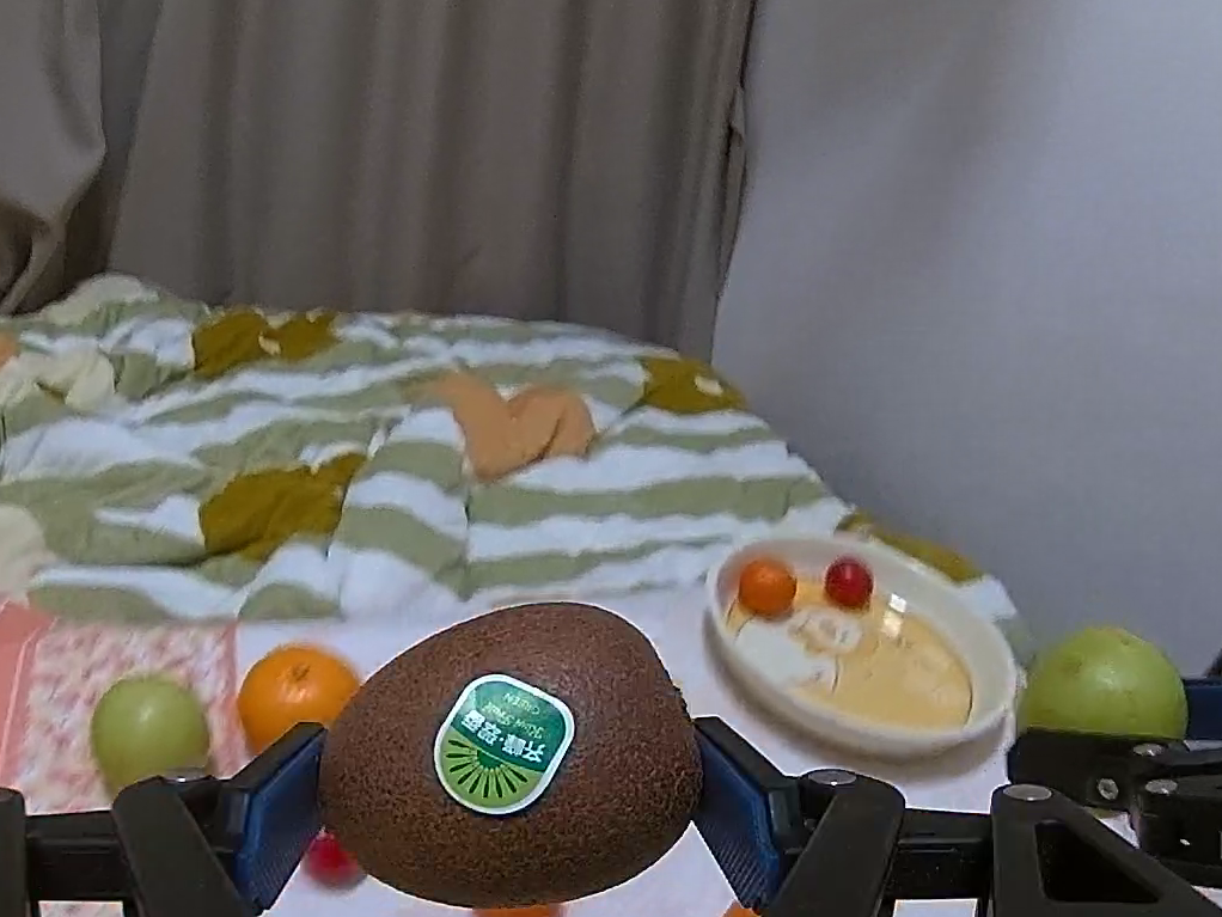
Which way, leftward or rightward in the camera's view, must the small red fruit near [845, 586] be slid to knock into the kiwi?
leftward
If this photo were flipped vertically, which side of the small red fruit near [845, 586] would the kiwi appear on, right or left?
left
